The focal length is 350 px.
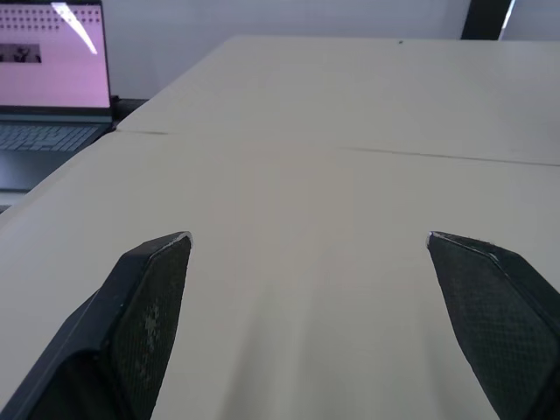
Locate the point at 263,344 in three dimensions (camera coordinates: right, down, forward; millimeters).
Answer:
(-7, 58, 147)

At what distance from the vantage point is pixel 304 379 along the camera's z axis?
0.14 meters

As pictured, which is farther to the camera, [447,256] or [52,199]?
[52,199]

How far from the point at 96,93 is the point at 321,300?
27.94 inches

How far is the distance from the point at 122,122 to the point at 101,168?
0.301 ft

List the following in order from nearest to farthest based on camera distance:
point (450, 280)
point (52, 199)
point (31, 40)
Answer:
point (450, 280), point (52, 199), point (31, 40)

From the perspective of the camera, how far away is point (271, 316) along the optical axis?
158 millimetres

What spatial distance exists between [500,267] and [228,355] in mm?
110

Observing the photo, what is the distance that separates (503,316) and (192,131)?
30.2 cm

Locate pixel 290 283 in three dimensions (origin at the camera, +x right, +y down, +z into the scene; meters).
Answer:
(0.005, 0.037, 0.173)

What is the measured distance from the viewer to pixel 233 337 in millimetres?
149

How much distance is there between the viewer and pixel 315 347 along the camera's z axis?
145 millimetres

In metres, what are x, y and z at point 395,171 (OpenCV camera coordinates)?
(0.086, -0.027, 0.257)

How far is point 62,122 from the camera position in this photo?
70.3 cm

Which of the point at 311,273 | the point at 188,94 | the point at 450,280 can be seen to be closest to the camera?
the point at 450,280

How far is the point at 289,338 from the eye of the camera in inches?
5.88

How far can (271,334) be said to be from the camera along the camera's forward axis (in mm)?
151

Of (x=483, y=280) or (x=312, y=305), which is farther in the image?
(x=312, y=305)

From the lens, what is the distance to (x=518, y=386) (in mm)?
64

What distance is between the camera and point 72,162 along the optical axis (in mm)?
286

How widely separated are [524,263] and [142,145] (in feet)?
0.98

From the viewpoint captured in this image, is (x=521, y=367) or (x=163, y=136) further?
(x=163, y=136)

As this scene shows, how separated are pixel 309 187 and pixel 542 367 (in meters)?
0.19
